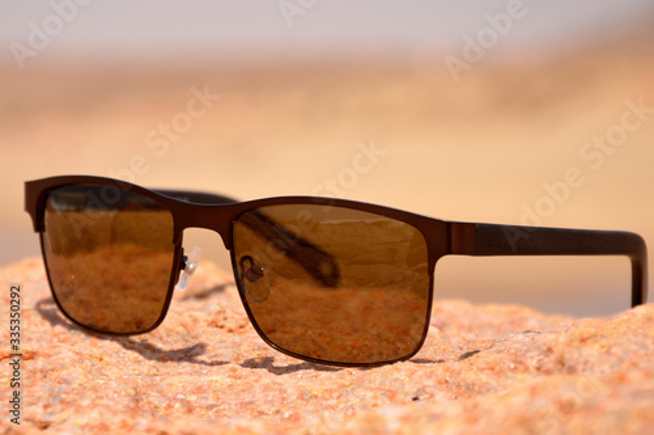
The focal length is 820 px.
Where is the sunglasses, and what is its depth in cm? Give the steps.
Position in the image: (276, 260)
Edge pixels: (41, 244), (642, 281)
Size in pixels = √((642 − 41)² + (281 − 244)²) = 602 px
True size ≈ 15.2 cm
Distance = focal length × true size / size in pixels = 820 × 15.2 / 602 = 20.7 cm
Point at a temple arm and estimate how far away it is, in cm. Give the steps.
Position in the image: (552, 246)
Edge pixels: (450, 231), (646, 260)
Size in pixels = √((646 − 450)² + (260 − 231)²) = 198 px
True size ≈ 4.7 cm
Distance = focal length × true size / size in pixels = 820 × 4.7 / 198 = 19.5 cm
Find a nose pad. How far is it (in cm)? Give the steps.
Position in the image: (254, 279)
Edge pixels: (245, 256), (263, 302)
Size in pixels = √((263 − 245)² + (302 − 256)²) = 49 px
True size ≈ 1.3 cm
Distance = focal length × true size / size in pixels = 820 × 1.3 / 49 = 21.8 cm
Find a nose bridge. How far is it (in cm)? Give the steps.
Position in the image: (206, 219)
Edge pixels: (175, 216), (230, 222)
Size in pixels = √((230 − 175)² + (222 − 216)²) = 55 px
True size ≈ 1.4 cm
Distance = focal length × true size / size in pixels = 820 × 1.4 / 55 = 20.9 cm
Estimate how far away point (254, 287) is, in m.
0.212
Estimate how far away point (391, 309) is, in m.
0.198
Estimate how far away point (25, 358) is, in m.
0.186
